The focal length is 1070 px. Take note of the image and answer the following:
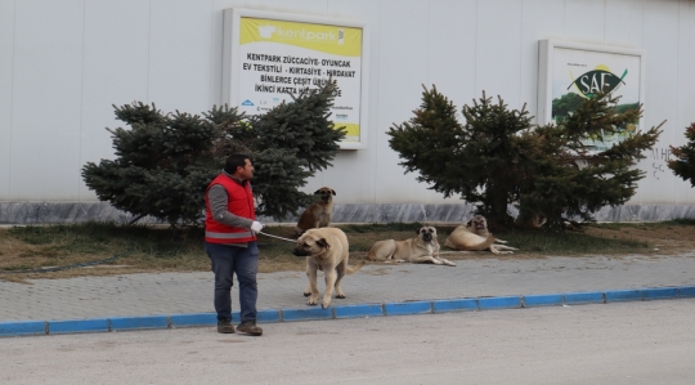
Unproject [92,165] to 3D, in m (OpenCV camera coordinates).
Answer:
(-4.13, -0.44, 17.30)

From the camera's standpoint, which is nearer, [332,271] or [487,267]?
[332,271]

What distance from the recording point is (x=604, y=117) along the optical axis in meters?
19.7

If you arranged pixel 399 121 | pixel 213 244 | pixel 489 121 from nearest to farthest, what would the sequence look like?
1. pixel 213 244
2. pixel 489 121
3. pixel 399 121

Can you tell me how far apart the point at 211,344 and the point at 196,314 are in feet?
4.34

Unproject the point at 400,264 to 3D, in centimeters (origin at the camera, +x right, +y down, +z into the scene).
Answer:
(86, 116, 1721)

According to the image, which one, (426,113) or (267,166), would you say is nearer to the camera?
(267,166)

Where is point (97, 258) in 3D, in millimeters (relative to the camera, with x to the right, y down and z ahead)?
(-3749, 983, 16023)

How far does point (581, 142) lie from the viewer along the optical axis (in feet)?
66.5

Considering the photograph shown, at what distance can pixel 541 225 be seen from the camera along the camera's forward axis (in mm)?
20805

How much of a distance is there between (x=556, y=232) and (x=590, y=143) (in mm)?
4753

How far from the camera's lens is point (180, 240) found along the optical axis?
1779cm

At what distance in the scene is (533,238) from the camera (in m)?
19.9

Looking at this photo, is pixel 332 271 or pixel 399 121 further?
pixel 399 121

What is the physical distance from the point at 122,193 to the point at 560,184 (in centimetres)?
750

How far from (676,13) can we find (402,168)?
1006 cm

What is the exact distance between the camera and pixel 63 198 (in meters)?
19.4

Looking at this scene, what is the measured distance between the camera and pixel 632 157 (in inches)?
794

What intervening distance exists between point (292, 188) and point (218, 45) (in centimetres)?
555

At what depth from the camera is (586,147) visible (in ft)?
66.6

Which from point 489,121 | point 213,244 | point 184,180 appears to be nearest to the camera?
point 213,244

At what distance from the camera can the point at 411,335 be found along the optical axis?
440 inches

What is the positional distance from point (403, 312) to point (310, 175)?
4850 millimetres
